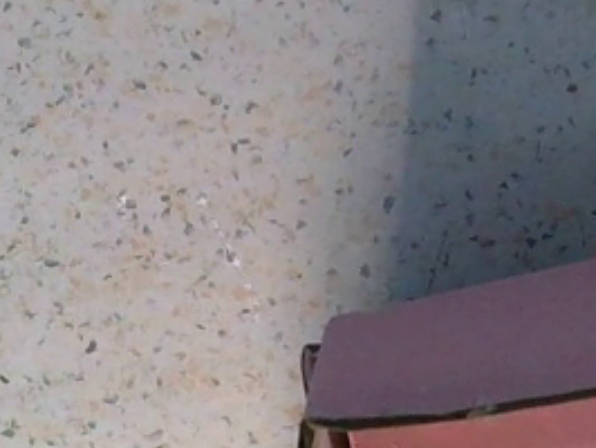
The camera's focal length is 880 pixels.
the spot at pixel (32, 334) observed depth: 246 millimetres.
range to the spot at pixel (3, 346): 248 millimetres.
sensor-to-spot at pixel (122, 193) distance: 238 millimetres.
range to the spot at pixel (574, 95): 218 millimetres.
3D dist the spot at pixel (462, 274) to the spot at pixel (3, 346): 130 millimetres.
